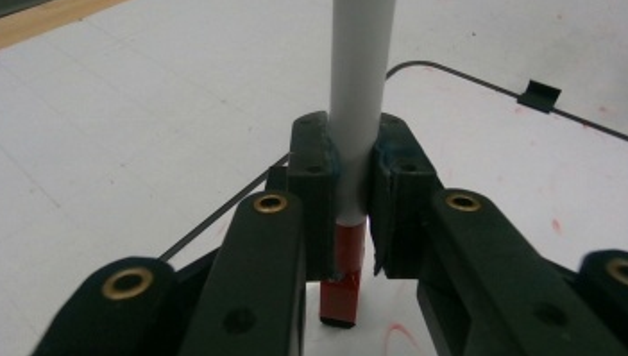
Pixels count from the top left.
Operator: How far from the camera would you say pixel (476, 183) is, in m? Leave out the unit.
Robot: 0.160
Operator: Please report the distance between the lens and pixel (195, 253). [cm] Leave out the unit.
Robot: 14.3
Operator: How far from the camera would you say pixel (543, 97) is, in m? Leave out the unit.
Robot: 0.194
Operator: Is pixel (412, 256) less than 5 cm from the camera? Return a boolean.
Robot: false
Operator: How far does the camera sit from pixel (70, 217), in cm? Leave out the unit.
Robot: 16.0
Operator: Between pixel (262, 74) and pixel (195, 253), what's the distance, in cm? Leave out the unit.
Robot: 12.0
